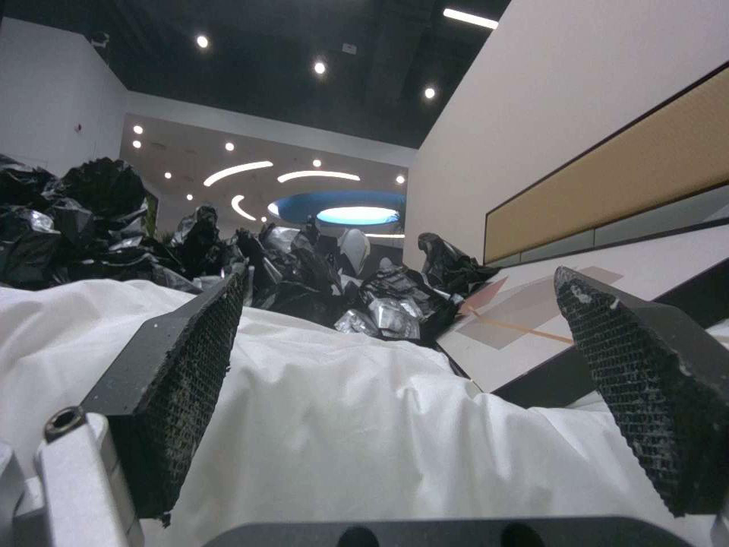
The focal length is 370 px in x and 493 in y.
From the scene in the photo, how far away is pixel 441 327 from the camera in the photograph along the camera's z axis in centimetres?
70.4
